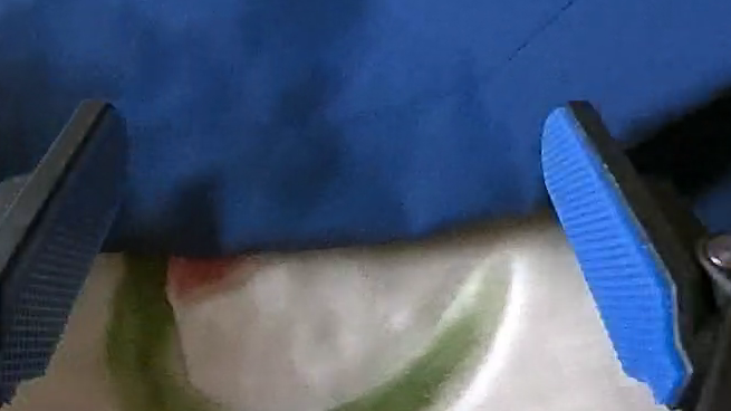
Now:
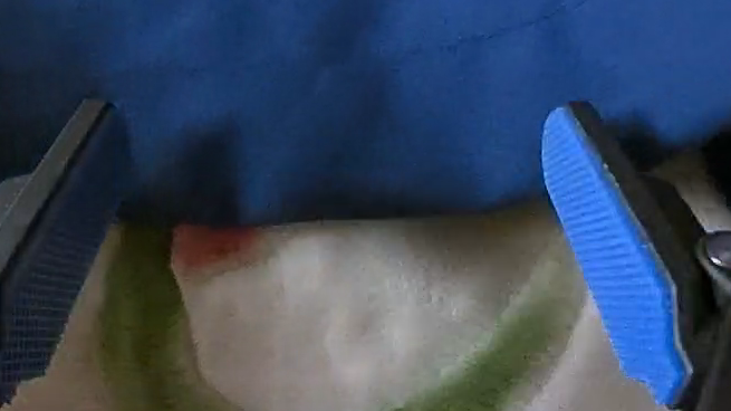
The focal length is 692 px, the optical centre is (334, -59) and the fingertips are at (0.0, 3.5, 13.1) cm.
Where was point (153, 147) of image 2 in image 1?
[152, 193]
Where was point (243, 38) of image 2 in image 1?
[223, 107]
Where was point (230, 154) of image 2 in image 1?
[213, 202]
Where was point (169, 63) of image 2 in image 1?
[162, 126]
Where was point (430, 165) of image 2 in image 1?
[372, 206]
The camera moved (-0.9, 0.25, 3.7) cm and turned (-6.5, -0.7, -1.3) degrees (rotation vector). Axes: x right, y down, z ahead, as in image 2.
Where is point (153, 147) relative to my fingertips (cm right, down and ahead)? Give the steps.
Same point in image 1: (152, 193)
Lens distortion: too large to triangulate
Depth: about 13.7 cm
Right of the camera: about -3.8 cm
Down from the camera: about 4.3 cm
From the fingertips = (right, down, depth) - fingertips = (-3.8, 4.3, 13.7) - (0.0, 3.5, 13.1) = (-3.8, 0.8, 0.6) cm
Between the fingers? maybe
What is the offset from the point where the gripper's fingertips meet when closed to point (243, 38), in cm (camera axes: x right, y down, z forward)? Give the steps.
Same point in image 1: (223, 107)
Lens distortion: too large to triangulate
Depth: about 14.9 cm
Right of the camera = (x - centre x) * depth / focal length = (243 - 334) * 14.9 / 692 = -2.0 cm
Down from the camera = (y - centre y) * depth / focal length = (38 - (-59)) * 14.9 / 692 = 2.1 cm
From the fingertips = (right, down, depth) - fingertips = (-2.0, 2.1, 14.9) - (0.0, 3.5, 13.1) = (-2.0, -1.4, 1.8) cm
Between the fingers? no
